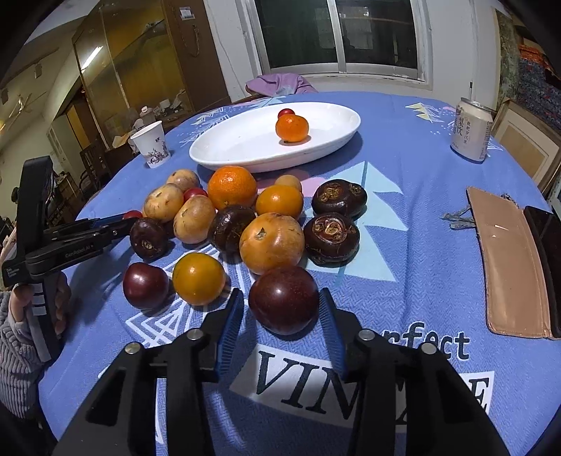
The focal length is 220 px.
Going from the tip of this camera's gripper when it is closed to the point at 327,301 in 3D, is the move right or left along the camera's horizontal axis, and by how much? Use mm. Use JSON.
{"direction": "right", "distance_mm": 22}

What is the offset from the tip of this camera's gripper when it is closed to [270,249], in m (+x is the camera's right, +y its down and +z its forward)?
(-0.008, -0.030, 0.003)

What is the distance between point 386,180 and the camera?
0.679 feet

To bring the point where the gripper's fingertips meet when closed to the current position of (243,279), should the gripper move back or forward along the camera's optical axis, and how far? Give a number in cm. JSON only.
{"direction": "forward", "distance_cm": 2.9}

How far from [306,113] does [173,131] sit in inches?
17.14

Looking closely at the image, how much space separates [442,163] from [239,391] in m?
0.328

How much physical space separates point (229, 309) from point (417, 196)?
19.7 cm

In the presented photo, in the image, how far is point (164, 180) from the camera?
30.9cm

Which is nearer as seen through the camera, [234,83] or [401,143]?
[401,143]

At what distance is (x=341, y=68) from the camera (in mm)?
1041

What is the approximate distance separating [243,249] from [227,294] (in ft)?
0.125

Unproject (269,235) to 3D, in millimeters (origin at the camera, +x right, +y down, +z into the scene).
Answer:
(-8, -2, 135)

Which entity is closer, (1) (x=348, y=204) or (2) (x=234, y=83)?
(1) (x=348, y=204)

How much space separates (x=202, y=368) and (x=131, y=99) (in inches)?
76.13

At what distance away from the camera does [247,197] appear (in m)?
0.189

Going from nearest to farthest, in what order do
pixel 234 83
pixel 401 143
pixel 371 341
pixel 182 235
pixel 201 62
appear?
pixel 371 341, pixel 182 235, pixel 401 143, pixel 201 62, pixel 234 83

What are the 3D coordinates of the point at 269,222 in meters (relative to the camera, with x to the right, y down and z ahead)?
(-0.008, -0.011, 0.139)

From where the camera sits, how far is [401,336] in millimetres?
102

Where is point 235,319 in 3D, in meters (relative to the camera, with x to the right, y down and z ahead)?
(-0.023, 0.039, 0.098)

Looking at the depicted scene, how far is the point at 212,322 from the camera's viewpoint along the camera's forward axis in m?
0.088

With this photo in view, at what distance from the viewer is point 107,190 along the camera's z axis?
1.167 ft

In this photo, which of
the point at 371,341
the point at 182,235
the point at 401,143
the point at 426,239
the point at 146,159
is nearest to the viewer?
the point at 371,341

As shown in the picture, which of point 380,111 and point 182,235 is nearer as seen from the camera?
point 182,235

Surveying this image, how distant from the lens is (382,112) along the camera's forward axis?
0.362m

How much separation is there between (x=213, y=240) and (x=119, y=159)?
1737mm

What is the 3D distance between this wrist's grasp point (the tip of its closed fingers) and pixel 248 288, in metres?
0.035

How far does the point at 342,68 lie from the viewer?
103.8cm
